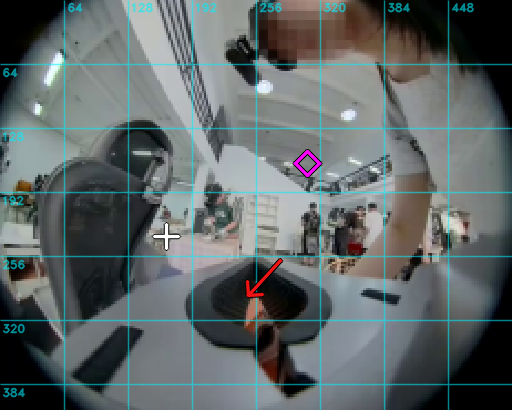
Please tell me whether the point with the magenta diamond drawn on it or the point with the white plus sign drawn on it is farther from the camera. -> the point with the magenta diamond drawn on it
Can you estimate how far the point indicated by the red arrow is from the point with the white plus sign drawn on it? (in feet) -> 9 feet
